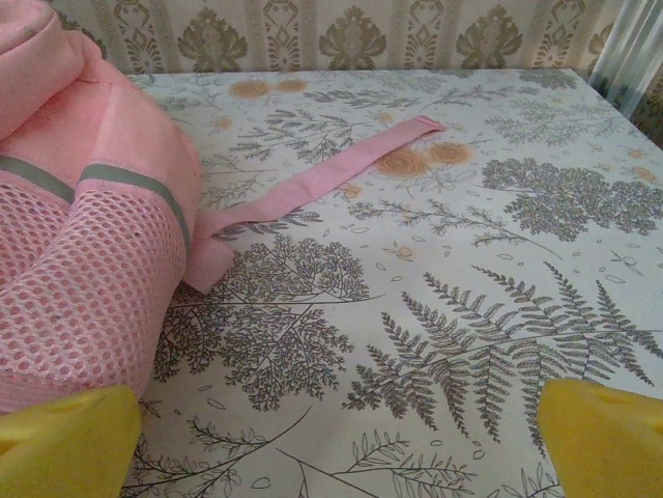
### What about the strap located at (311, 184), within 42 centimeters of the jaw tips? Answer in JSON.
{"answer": true}

